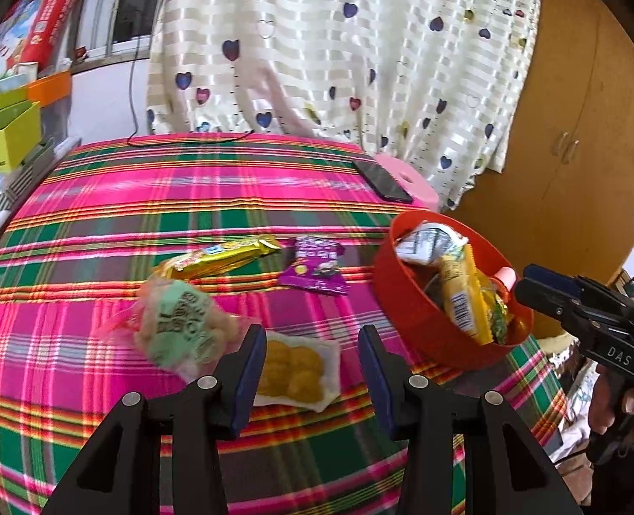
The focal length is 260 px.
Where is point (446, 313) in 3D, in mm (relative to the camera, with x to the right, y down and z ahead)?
(108, 46, 195)

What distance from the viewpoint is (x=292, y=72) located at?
1.781 feet

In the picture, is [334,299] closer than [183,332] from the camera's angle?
No

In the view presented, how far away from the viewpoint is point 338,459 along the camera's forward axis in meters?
0.143

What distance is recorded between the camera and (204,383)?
7.2 cm

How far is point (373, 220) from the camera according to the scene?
1.279ft

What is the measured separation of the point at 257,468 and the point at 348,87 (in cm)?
85.1

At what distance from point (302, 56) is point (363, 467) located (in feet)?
2.571

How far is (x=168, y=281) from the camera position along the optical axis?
16.4cm

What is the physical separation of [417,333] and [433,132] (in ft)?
2.891

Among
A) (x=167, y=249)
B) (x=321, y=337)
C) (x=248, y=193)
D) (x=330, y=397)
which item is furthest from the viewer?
(x=248, y=193)

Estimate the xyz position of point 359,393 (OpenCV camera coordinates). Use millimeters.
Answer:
(34, 108, 187)

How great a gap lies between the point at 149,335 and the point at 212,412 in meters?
0.106

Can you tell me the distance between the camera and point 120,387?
0.443 ft

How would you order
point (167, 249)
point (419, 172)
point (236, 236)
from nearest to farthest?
point (167, 249), point (236, 236), point (419, 172)

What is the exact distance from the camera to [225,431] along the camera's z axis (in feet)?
0.195

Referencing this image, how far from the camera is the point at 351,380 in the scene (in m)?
0.195

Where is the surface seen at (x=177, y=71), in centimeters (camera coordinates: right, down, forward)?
(-31.3, -43.0, 42.4)

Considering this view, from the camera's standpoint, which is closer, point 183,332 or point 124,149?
point 183,332

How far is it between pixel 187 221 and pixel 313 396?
0.241 meters

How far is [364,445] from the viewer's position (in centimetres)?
15.4

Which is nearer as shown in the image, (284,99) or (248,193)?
(248,193)

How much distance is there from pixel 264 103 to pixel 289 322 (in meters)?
0.596
